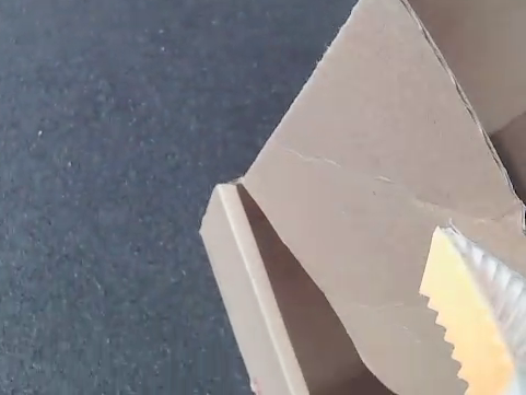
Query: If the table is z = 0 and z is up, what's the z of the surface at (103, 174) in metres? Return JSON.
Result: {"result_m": 0.000}
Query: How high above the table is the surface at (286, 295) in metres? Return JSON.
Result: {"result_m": 0.085}
